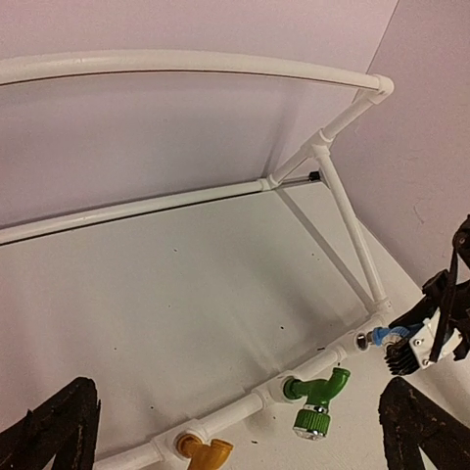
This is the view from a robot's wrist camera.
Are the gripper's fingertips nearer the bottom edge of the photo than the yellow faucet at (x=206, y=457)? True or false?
False.
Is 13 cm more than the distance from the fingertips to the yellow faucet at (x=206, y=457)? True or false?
false
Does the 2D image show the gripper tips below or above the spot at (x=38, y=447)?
In the 2D image, the gripper tips are above the spot at (x=38, y=447).
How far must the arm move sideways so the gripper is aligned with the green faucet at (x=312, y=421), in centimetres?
7.4 cm to the right, more or less.
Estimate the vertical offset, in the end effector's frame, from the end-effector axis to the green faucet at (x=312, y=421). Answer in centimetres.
Shift 22.9 cm down.
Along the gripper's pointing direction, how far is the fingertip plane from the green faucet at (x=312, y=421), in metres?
Approximately 0.129 m.
